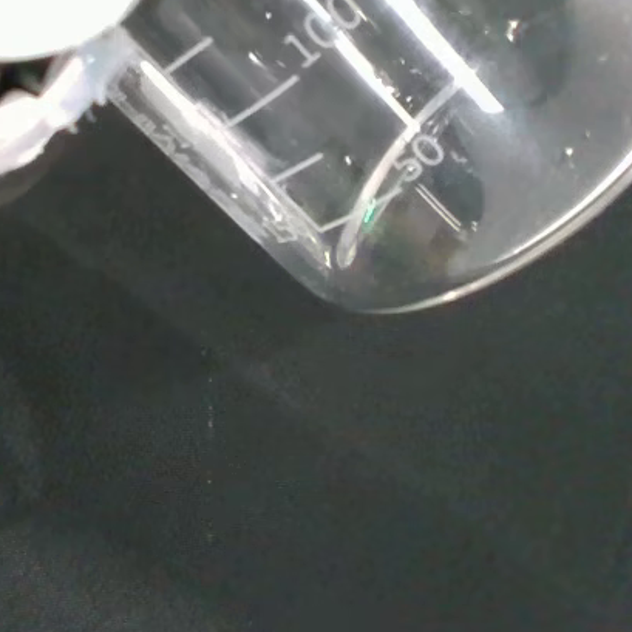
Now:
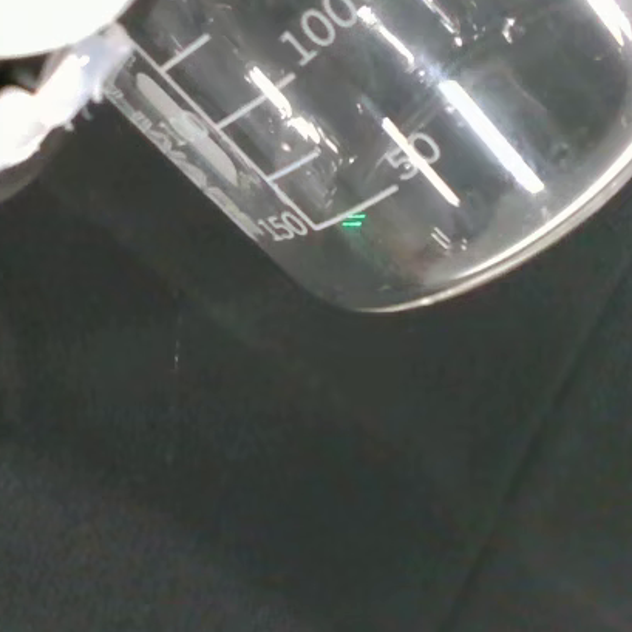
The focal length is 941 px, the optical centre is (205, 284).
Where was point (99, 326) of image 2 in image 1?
[122, 391]
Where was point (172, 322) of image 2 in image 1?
[202, 384]
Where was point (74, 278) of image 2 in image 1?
[92, 340]
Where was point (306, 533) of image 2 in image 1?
[377, 625]
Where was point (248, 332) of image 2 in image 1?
[288, 395]
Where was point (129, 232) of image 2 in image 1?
[148, 289]
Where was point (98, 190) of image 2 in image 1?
[112, 246]
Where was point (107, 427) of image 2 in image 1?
[137, 503]
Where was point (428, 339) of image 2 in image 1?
[496, 398]
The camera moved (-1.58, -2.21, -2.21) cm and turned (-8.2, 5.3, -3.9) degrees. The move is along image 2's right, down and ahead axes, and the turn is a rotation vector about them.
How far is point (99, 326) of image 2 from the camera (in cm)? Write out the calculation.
In image 1: (122, 391)
Lens distortion: small
With the camera's turn undone = (122, 391) rotated by (8.2, -5.3, 3.9) degrees = (31, 247)
Disparity in y = 247 - 326 = -79 px
Pixels from centre = 247 - 284 = -37 px
Depth = (focal length · move down - pixels from centre · move ahead) / disparity = (941 · (-2.21) - (-37) · (-2.21)) / (-79) = (-2079.61 - 81.77) / (-79) = -2161.38 / (-79) = 27.4 cm
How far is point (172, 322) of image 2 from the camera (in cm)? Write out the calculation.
In image 1: (202, 384)
Lens distortion: small
With the camera's turn undone = (202, 384) rotated by (8.2, -5.3, 3.9) degrees = (113, 246)
Disparity in y = 246 - 322 = -76 px
Pixels from centre = 246 - 284 = -38 px
Depth = (focal length · move down - pixels from centre · move ahead) / disparity = (941 · (-2.21) - (-38) · (-2.21)) / (-76) = (-2079.61 - 83.98) / (-76) = -2163.59 / (-76) = 28.5 cm
